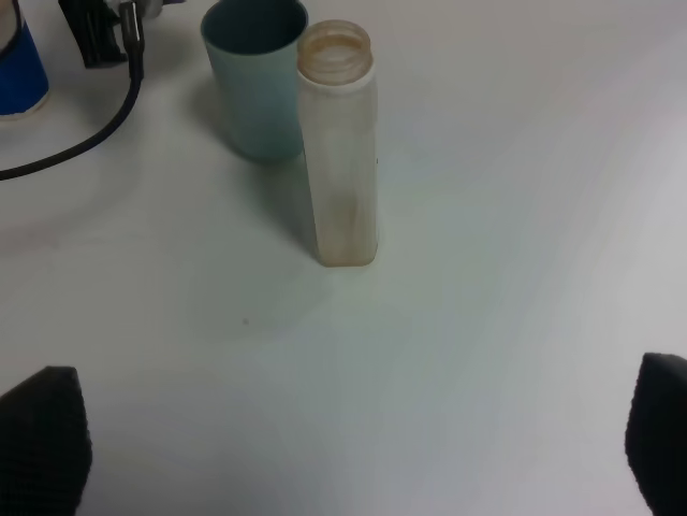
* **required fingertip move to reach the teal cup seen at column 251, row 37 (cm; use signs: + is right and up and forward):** (-5.6, 4.0, 38.0)
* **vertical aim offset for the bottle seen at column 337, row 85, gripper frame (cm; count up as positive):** 3.0
